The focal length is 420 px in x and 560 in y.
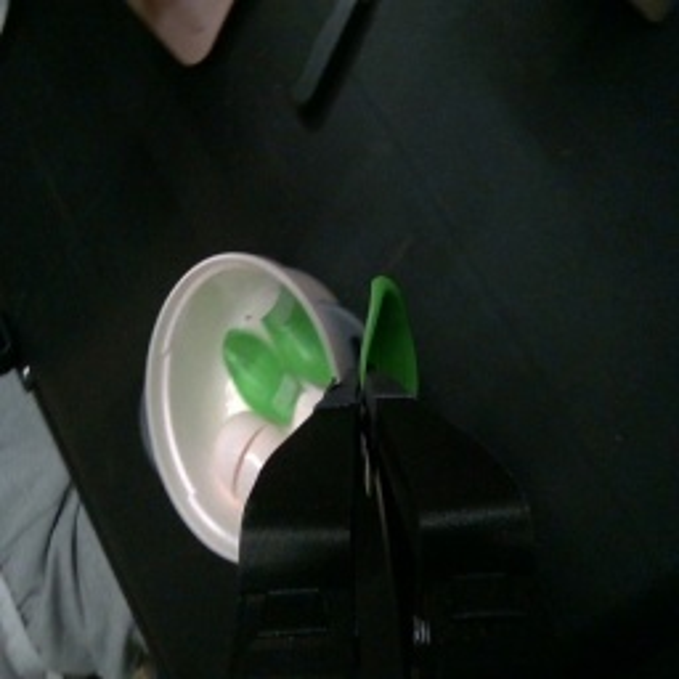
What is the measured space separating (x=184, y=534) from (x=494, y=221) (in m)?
0.26

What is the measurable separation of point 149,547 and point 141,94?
0.821 feet

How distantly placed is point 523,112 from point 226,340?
0.18 m

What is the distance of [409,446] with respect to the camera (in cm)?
9.2

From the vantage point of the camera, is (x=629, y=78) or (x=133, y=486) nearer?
(x=629, y=78)

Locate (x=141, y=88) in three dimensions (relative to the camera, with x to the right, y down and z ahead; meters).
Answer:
(-0.143, -0.134, 0.296)

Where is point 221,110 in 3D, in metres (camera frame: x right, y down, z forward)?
(-0.078, -0.111, 0.269)

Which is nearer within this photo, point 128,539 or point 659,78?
point 659,78

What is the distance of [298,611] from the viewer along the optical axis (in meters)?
0.07

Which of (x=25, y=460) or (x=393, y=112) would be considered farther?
(x=25, y=460)

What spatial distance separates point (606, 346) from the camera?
0.633 ft

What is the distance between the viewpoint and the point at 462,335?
0.715 feet

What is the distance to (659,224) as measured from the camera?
184 millimetres

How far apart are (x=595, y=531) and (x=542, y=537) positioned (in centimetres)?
2.4

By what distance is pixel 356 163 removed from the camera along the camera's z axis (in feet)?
0.77

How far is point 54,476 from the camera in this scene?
36.4 cm

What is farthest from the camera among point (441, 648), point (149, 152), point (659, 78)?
point (149, 152)

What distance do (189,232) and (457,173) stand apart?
6.99 inches

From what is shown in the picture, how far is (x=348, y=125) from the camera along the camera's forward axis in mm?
236

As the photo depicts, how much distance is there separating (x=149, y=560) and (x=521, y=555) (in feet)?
1.03

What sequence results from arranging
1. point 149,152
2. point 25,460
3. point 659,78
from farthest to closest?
point 25,460 → point 149,152 → point 659,78

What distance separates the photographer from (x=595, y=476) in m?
0.20

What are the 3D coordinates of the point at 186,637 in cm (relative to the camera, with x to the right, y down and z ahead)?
(-11.3, 16.4, 30.1)
